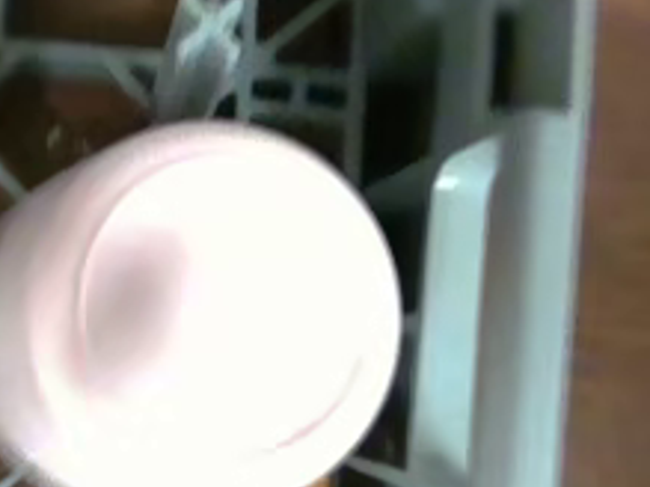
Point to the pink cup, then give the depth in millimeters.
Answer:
[182,319], 135 millimeters

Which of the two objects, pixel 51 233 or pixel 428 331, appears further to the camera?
pixel 428 331

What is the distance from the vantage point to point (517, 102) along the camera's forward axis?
0.167m

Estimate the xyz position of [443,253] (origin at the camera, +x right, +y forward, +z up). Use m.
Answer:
(0.020, 0.178, -0.002)

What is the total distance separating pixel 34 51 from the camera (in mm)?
223

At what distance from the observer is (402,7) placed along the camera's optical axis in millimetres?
215

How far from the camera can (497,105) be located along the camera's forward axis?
0.171 m

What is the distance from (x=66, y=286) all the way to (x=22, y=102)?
11.2 cm

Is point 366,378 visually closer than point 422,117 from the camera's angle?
Yes

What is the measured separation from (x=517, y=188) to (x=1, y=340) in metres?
0.084

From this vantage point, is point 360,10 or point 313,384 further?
point 360,10

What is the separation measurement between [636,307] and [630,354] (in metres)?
0.013

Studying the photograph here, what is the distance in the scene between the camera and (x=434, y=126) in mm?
195

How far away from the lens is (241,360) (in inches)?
5.39

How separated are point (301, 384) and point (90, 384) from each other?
30 mm

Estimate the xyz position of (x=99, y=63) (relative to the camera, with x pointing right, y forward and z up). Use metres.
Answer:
(-0.054, 0.228, 0.043)

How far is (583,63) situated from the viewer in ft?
0.521

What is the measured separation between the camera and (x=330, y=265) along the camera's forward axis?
14.3 centimetres
